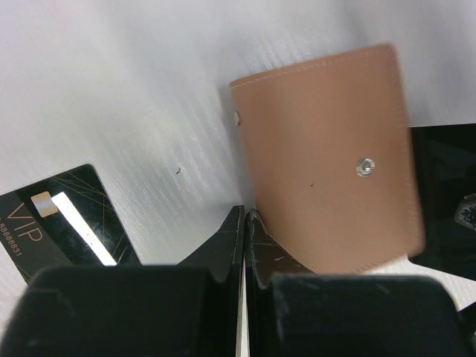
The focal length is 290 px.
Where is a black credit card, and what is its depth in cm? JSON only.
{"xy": [60, 221], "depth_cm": 13.8}
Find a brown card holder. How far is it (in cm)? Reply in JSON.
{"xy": [316, 117], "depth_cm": 12.8}
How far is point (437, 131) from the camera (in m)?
0.129
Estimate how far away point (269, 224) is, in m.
0.136
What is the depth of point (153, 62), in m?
0.131
